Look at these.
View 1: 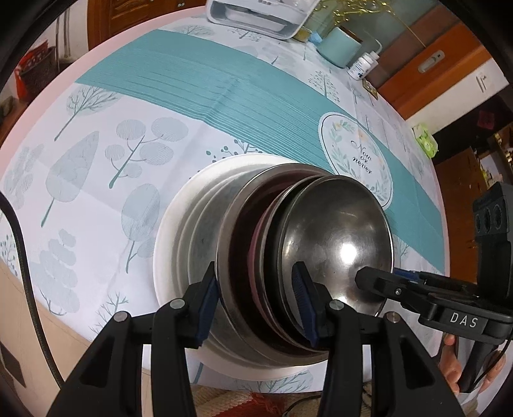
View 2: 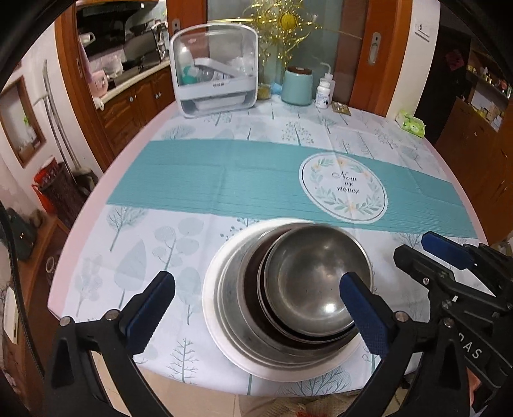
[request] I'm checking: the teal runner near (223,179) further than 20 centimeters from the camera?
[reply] yes
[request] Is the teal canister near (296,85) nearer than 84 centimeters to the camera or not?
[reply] yes
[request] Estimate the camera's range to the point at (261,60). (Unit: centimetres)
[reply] 60.2
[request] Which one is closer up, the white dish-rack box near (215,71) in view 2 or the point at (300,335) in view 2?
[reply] point at (300,335) in view 2
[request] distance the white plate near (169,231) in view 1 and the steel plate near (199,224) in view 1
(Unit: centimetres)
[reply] 2.4
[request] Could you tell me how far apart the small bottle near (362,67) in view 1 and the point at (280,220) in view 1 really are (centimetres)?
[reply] 66.1
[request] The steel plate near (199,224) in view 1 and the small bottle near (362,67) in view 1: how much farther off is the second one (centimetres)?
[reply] 26.6
